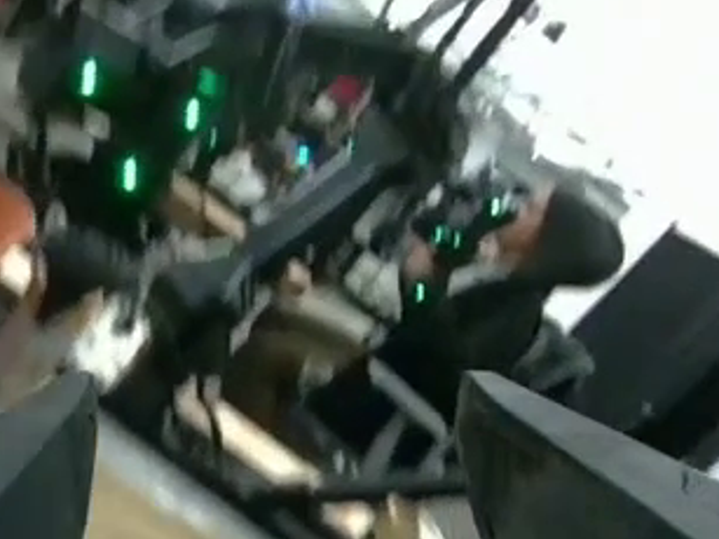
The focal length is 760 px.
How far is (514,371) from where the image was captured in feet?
6.873

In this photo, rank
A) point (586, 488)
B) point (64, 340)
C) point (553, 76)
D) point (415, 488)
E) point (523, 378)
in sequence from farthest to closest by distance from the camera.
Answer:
point (553, 76) > point (523, 378) > point (415, 488) > point (64, 340) > point (586, 488)

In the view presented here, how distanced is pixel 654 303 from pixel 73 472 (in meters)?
4.158

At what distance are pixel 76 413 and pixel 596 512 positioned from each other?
0.190ft

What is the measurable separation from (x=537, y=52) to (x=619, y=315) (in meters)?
2.097

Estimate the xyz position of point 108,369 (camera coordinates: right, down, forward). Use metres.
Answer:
(-0.235, 0.094, 0.684)

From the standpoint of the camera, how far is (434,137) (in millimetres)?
658

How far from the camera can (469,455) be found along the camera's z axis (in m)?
0.107

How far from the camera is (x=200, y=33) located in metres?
0.472

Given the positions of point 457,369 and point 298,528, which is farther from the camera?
point 457,369

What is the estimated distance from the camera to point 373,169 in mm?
659

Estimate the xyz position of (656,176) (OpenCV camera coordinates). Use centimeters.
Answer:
(191.0, -60.6, 543.3)

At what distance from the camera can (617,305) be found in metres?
4.026

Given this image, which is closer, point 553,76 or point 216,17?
point 216,17

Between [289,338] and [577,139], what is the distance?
12.241ft

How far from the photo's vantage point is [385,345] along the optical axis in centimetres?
202.9

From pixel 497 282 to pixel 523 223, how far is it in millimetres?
158

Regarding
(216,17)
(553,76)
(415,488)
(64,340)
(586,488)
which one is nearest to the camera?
(586,488)

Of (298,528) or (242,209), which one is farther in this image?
(242,209)

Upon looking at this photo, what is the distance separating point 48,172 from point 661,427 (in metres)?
0.530

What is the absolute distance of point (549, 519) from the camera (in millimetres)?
88

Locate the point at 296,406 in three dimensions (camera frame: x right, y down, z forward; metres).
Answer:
(-0.176, 0.371, 2.057)

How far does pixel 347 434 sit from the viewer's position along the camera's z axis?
206.9cm
